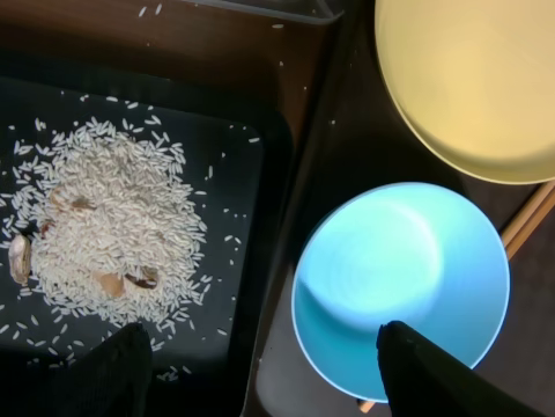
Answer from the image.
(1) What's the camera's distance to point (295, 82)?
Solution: Maybe 22.4cm.
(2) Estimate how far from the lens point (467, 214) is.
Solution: Its depth is about 20.7cm.
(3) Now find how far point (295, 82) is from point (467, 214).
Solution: That's roughly 12.2cm.
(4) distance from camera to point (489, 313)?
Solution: 21.4cm or so.
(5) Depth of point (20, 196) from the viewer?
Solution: Depth: 20.6cm.
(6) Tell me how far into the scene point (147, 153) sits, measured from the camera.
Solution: Looks like 21.3cm.
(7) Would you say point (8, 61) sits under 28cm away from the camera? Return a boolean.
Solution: true
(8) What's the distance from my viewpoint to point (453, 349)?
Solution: Approximately 22.1cm.
